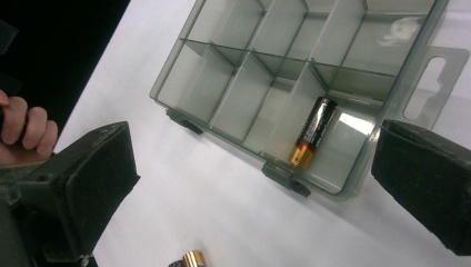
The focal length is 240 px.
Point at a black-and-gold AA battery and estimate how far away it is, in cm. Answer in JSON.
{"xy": [321, 114], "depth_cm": 15.8}
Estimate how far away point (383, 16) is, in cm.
16.6
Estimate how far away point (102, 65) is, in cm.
43.9
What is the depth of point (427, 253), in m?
0.119
